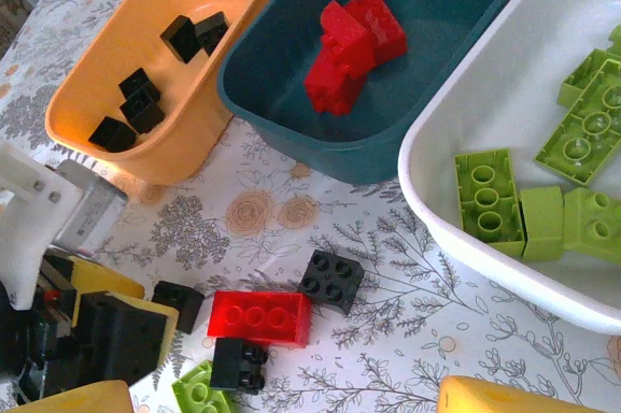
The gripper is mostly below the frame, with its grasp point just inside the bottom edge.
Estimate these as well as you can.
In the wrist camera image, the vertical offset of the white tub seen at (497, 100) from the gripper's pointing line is 3.8 cm up.
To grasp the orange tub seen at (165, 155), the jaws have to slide left.
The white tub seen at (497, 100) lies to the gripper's right.
